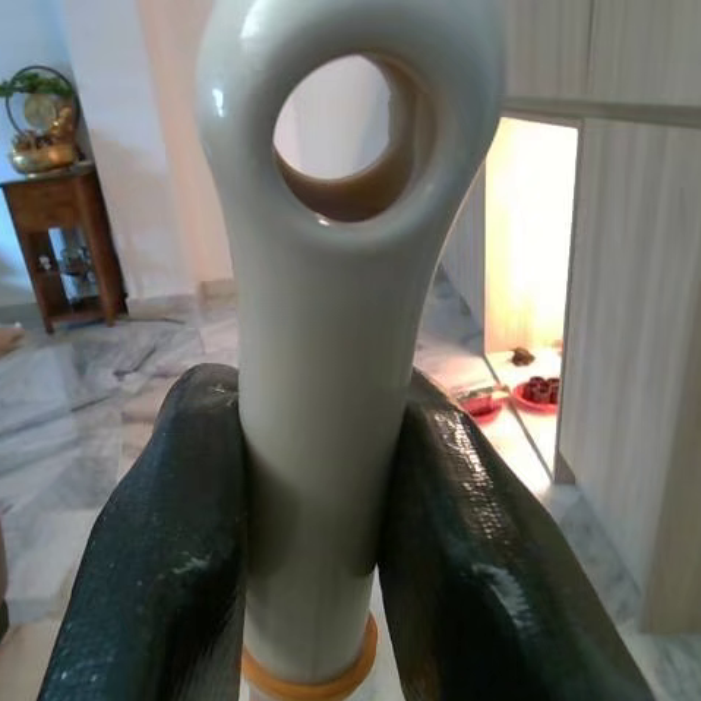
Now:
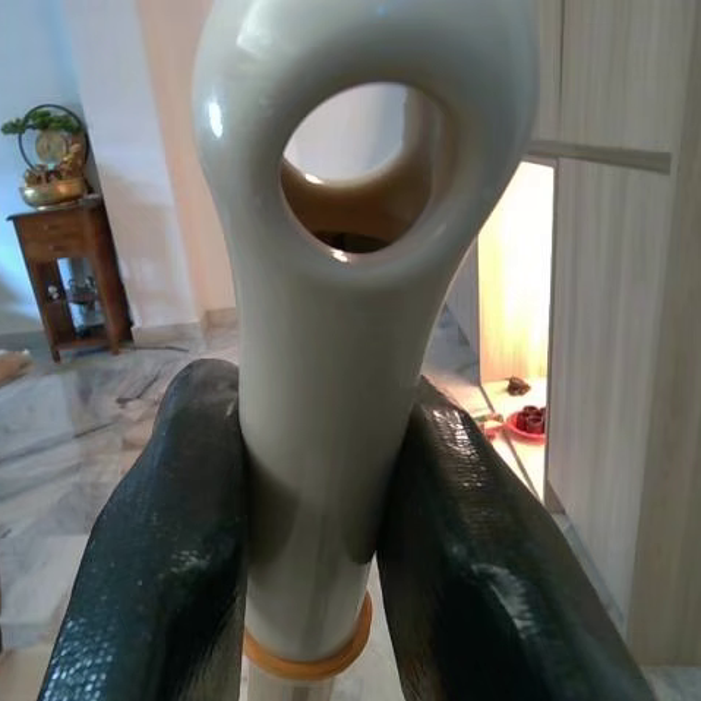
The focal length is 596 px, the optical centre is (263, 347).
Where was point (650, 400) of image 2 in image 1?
[683, 369]
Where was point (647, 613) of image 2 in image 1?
[668, 584]
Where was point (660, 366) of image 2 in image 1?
[696, 334]
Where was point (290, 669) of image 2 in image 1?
moved
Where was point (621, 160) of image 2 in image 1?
[658, 117]
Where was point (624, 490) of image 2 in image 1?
[648, 461]
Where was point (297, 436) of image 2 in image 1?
moved
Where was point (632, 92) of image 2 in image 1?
[676, 43]
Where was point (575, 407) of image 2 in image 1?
[594, 377]
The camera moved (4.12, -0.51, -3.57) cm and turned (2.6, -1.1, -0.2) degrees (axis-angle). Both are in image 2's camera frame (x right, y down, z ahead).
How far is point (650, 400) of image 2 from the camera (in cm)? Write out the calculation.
In image 1: (683, 369)
Lens distortion: small
With the camera's turn undone = (683, 369) rotated by (-2.6, 1.1, 0.2) degrees = (701, 398)
Parallax in x = 701 - 650 = 51 px
Pixels from centre = 701 - 263 = 438 px
Depth = (focal length * move right - pixels from centre * move ahead) / parallax = (596 * 4.12 - 438 * (-3.57)) / 51 = (2455.52 - (-1563.66)) / 51 = 4019.18 / 51 = 78.8 cm
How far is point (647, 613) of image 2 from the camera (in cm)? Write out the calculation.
In image 1: (668, 584)
Lens distortion: small
With the camera's turn undone = (668, 584) rotated by (-2.6, 1.1, 0.2) degrees = (692, 621)
Parallax in x = 692 - 647 = 45 px
Pixels from centre = 692 - 263 = 429 px
Depth = (focal length * move right - pixels from centre * move ahead) / parallax = (596 * 4.12 - 429 * (-3.57)) / 45 = (2455.52 - (-1531.53)) / 45 = 3987.05 / 45 = 88.6 cm
